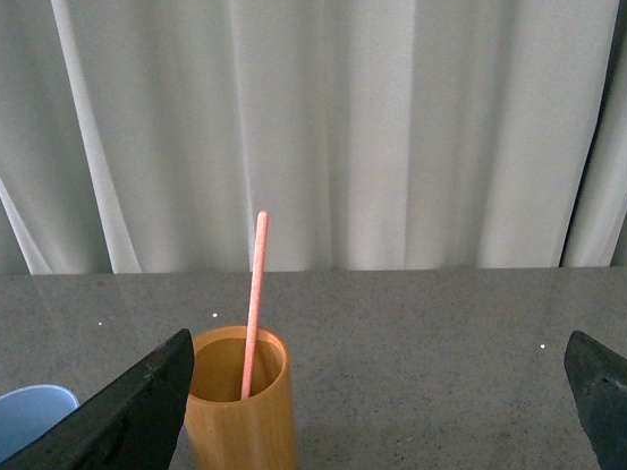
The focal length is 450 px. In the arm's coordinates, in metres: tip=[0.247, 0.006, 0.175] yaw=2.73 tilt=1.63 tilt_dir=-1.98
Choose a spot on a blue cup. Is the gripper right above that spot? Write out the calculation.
Blue cup: pixel (11, 421)
Going straight down, the gripper lands: below the image
Error right in the image ≈ -0.247 m
Error up in the image ≈ 0.149 m
Image right, in the arm's axes = (cos(yaw), sin(yaw)) = (cos(2.73), sin(2.73)) = (-0.916, 0.400)
Image up, in the arm's axes = (-sin(yaw), cos(yaw)) = (-0.400, -0.916)
Move = error right × image right + error up × image up = -0.247 × (-0.916, 0.400) + 0.149 × (-0.400, -0.916) = (0.167, -0.235) m
New position = tip + move = (0.247, 0.006) + (0.167, -0.235) = (0.414, -0.229) m
Length of the move = √(0.167² + (-0.235)²) = 0.288 m
Lined up (within 0.02 m)? 0.288 ≥ 0.02, so no
